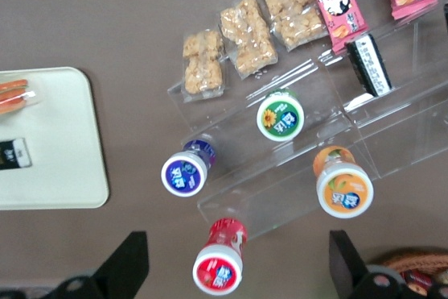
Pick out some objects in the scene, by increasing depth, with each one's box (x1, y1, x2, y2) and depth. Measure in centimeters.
- orange bottle: [313, 146, 374, 218], 30.9 cm
- clear plastic tray: [182, 61, 351, 193], 55.2 cm
- white tray: [0, 67, 109, 210], 57.0 cm

